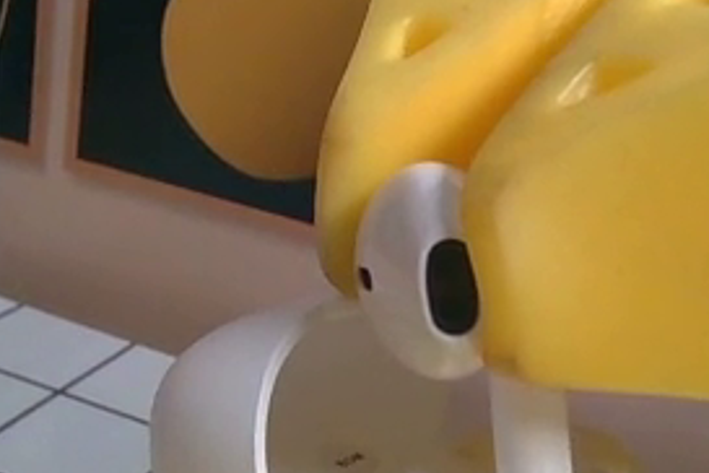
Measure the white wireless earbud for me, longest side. approximately 1.4 cm
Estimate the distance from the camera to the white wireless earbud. approximately 7.0 cm
